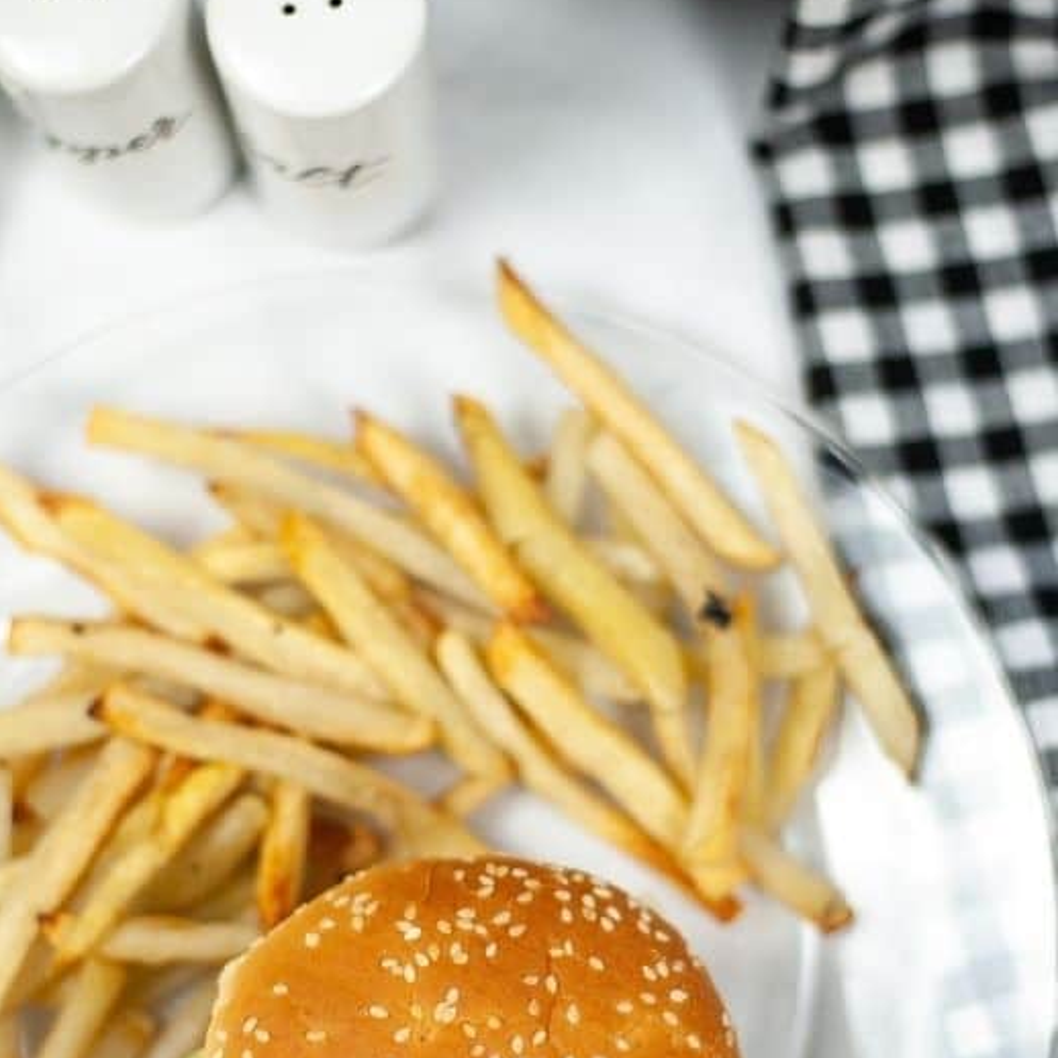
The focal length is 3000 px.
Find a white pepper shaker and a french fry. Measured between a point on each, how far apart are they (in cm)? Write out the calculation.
White pepper shaker: pixel (325, 70), depth ~ 61.4 cm
French fry: pixel (225, 681), depth ~ 64.8 cm
Difference in the image plane ~ 12.6 cm
Depth difference = 64.8 - 61.4 = 3.4 cm
Distance = sqrt(difference in the image plane**2 + depth difference**2) = sqrt(12.6**2 + 3.4**2) = 13.1 cm
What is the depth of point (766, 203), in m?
0.701
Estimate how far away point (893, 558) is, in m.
0.673
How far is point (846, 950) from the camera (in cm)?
68.6
